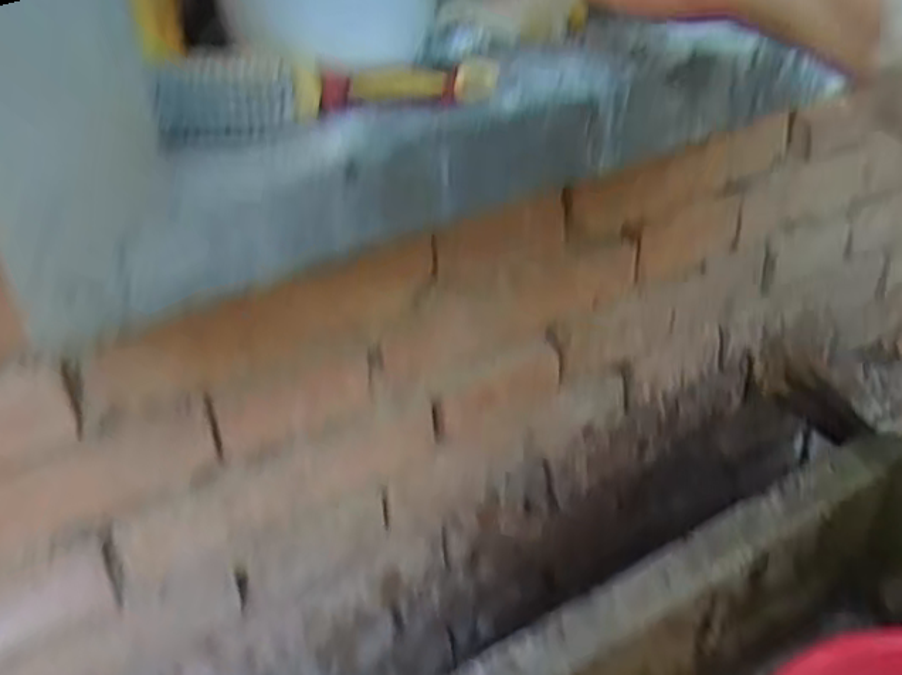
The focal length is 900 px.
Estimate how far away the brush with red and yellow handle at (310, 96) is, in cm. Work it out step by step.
Edges: (153, 102), (498, 76)
True size ≈ 16.9 cm
Size in the image = √((498 − 153)² + (102 − 76)²) = 346 px
Depth = focal length × true size / size in the image = 900 × 16.9 / 346 = 44.0 cm
